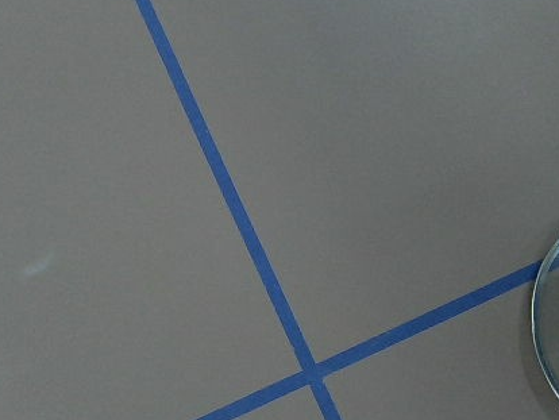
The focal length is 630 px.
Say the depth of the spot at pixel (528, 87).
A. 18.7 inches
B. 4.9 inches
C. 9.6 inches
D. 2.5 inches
A.
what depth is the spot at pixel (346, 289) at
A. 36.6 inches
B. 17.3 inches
B.
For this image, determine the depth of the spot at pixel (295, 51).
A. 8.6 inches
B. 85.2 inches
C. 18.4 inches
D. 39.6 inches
C.
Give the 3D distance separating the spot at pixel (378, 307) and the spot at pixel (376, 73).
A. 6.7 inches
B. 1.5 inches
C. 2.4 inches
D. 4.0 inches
A.
